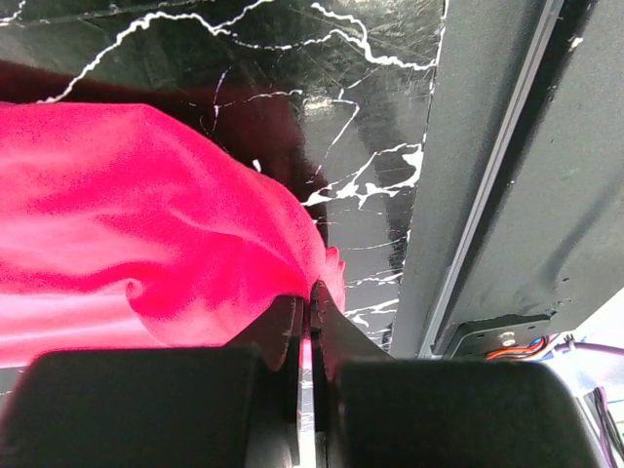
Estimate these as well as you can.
Question: How far does the camera sit from the metal rail at (484,195)? Give it in cm.
Answer: approx. 17.4 cm

Question: camera to pixel (316,77) distance pls
Give it in cm.
Answer: approx. 11.8 cm

Question: In this picture, how far from the camera is pixel (528,273)? Give it in cm.
Answer: approx. 23.8 cm

Question: Could you tell me how far apart the metal rail at (484,195) and pixel (4,166) really are? Give it in cm.
Answer: approx. 18.3 cm

Question: From where this photo was taken, how far away is pixel (548,288)? Give it in cm.
Answer: approx. 25.6 cm

Question: What is the Euclidean distance between pixel (548,288) and pixel (574,363)? Give it in cm.
Answer: approx. 25.5 cm

Question: Which of these is closer to the viewer: pixel (574,363) or pixel (263,235)?
Answer: pixel (263,235)

